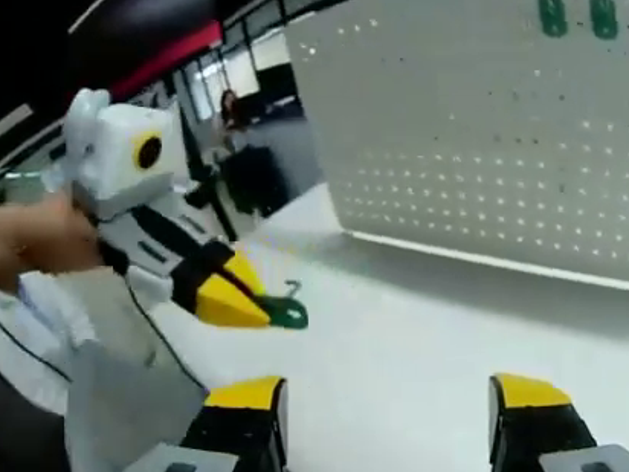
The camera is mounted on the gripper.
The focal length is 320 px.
The point at (164, 437) sits 31.8 cm from the camera.
In this photo, of the point at (200, 440) and the point at (380, 93), the one closer to the camera is the point at (200, 440).
Measured from the camera, the point at (391, 63) is 34.1 cm away.
The vector from the point at (391, 63) to the point at (518, 11) has a length of 16.5 cm.
